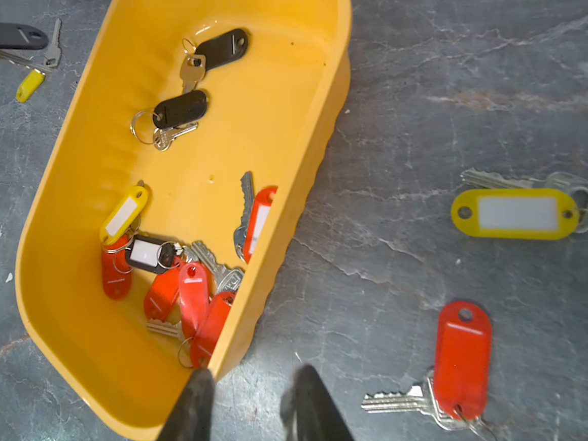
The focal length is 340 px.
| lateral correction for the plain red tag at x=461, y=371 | Right by 96 mm |
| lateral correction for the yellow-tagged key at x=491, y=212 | Right by 114 mm |
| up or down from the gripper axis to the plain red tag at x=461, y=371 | Down |
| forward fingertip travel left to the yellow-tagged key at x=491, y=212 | 80 mm |
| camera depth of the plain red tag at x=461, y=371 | 160 mm |
